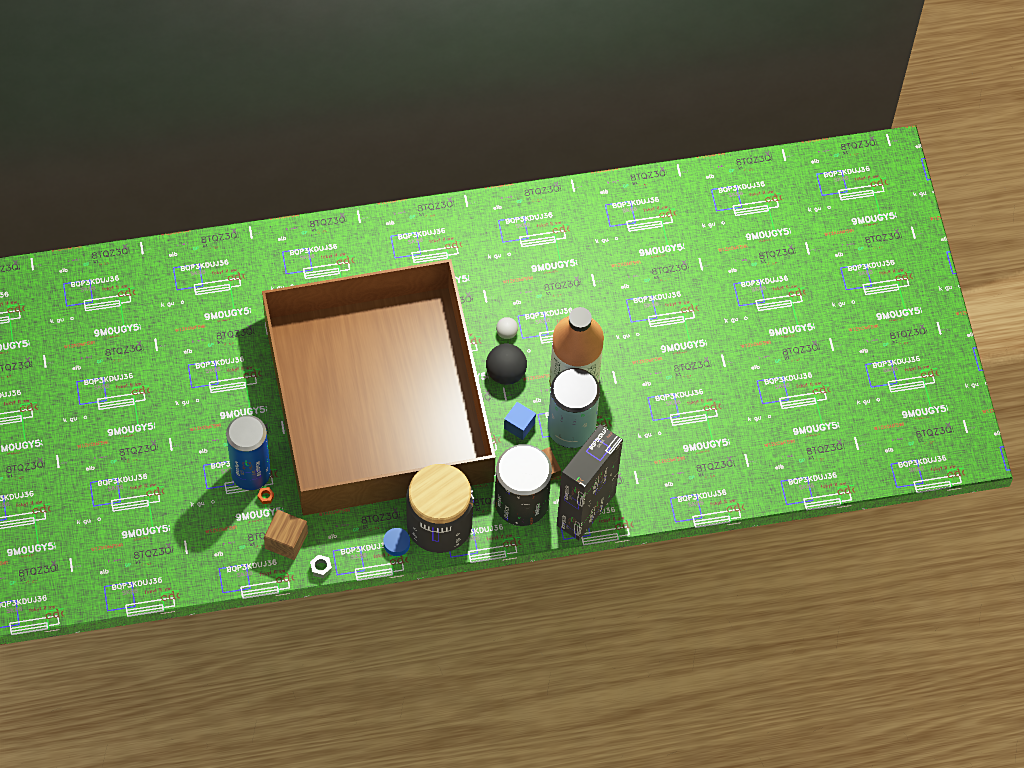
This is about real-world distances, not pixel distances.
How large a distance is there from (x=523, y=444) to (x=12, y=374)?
0.722 metres

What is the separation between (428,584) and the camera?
5136mm

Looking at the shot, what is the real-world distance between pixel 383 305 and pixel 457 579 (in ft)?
2.840

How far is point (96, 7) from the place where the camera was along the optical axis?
4079 millimetres

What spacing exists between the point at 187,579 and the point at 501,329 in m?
0.556

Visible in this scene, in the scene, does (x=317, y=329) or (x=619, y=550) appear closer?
(x=317, y=329)

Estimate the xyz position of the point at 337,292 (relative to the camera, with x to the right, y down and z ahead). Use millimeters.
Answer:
(-241, -126, 4353)

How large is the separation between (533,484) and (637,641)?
997 mm

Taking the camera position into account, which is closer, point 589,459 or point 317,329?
point 589,459

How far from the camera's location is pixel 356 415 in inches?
169.99

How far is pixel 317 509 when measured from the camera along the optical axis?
4245 mm

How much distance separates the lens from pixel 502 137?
456.5 cm

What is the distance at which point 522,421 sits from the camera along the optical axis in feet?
14.073

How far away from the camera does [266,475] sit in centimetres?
425.0

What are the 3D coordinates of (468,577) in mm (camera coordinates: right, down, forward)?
(-71, 315, 5143)

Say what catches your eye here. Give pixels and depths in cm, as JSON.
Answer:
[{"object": "can", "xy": [573, 407], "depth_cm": 420.0}, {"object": "bin", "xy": [376, 384], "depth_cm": 433.9}]

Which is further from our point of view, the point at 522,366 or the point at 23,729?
the point at 23,729

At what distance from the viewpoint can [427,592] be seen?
512.9 cm
